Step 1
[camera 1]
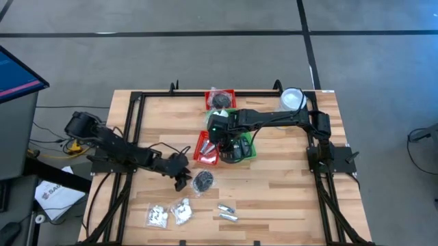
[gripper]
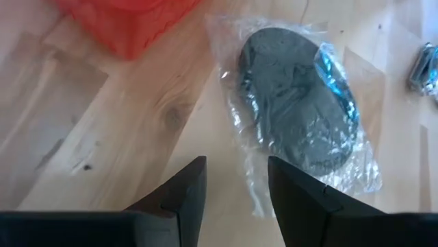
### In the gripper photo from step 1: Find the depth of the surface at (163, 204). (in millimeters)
About 60 millimeters

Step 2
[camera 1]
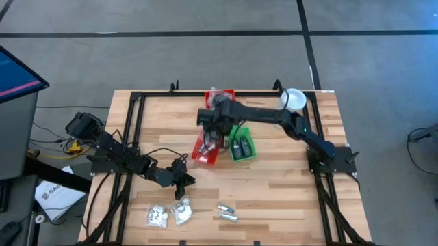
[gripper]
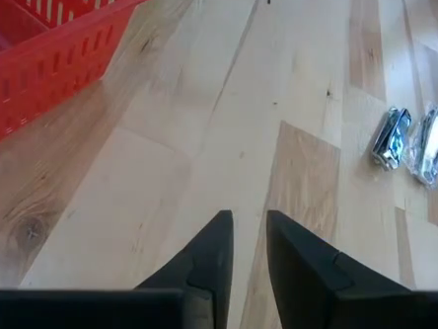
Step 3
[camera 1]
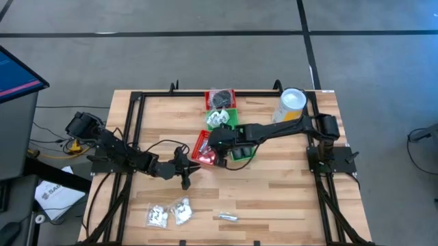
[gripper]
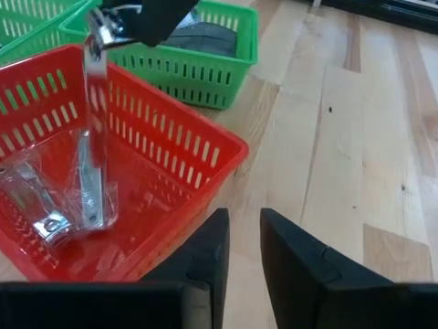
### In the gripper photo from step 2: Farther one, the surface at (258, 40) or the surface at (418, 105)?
The surface at (418, 105)

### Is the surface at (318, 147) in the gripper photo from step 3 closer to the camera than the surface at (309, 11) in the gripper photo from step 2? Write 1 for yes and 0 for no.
1

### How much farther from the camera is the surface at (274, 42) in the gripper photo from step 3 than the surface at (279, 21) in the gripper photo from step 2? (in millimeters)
116 millimeters

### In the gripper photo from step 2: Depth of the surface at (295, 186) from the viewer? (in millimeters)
About 186 millimeters

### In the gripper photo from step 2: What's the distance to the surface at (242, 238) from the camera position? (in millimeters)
About 157 millimeters

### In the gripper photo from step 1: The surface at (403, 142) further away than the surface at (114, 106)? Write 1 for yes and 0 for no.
1

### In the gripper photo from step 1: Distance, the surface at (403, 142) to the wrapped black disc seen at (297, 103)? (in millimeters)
About 107 millimeters

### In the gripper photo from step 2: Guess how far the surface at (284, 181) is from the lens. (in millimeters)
About 184 millimeters

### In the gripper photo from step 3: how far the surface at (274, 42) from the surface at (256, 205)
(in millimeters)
About 262 millimeters

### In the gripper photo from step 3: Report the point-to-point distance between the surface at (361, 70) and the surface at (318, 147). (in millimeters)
About 173 millimeters

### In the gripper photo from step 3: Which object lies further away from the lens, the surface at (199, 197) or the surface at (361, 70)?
The surface at (361, 70)

